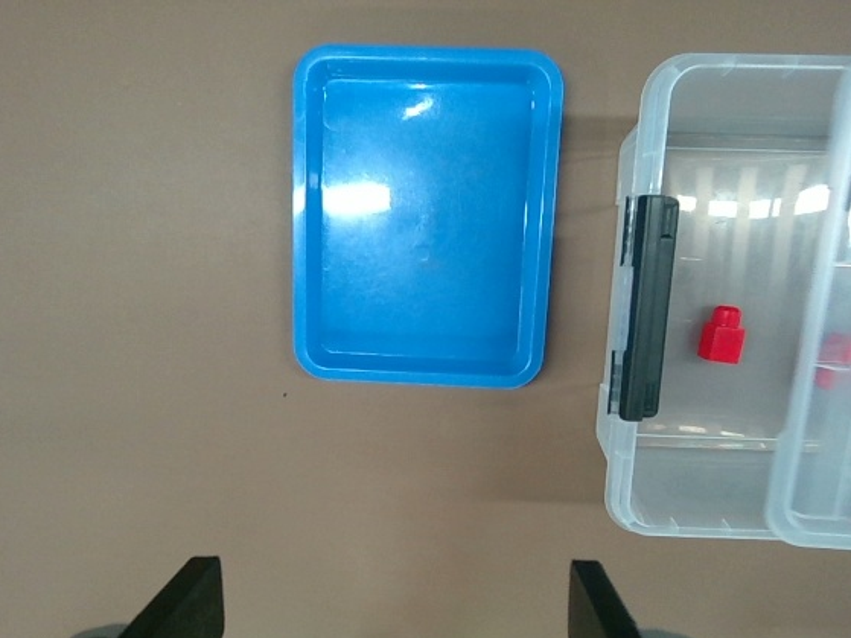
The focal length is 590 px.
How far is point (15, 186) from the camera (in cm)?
62.6
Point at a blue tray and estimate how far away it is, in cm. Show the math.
Position in the image: (425, 148)
Opposite edges: (420, 382), (429, 48)
Span in the image = sqrt((429 - 420)^2 + (382 - 48)^2) = 334 px
Actual span ≈ 32.7 cm
Depth = focal length * actual span / span in the image = 590 * 32.7 / 334 = 57.8 cm
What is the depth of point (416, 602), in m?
0.712
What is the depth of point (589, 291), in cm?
63.0
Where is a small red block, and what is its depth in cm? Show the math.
Position in the image: (723, 338)
Opposite edges: (718, 361), (728, 307)
Span in the image = sqrt((728 - 718)^2 + (361 - 307)^2) = 55 px
Actual span ≈ 5.6 cm
Depth = focal length * actual span / span in the image = 590 * 5.6 / 55 = 60.1 cm
